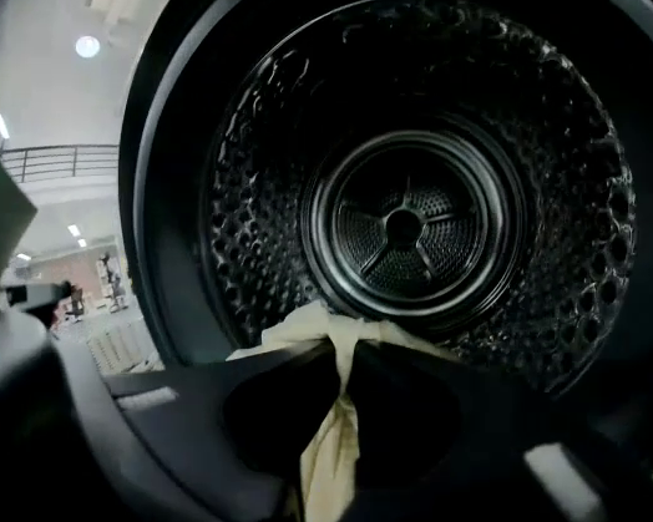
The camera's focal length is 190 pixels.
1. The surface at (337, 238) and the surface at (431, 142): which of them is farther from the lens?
Between the surface at (431, 142) and the surface at (337, 238), the one that lies farther from the camera is the surface at (337, 238).
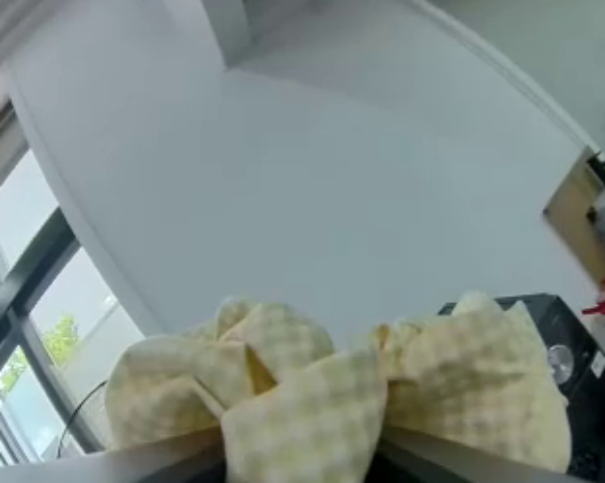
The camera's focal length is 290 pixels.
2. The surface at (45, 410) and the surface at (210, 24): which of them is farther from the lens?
Between the surface at (210, 24) and the surface at (45, 410), the one that lies farther from the camera is the surface at (45, 410).
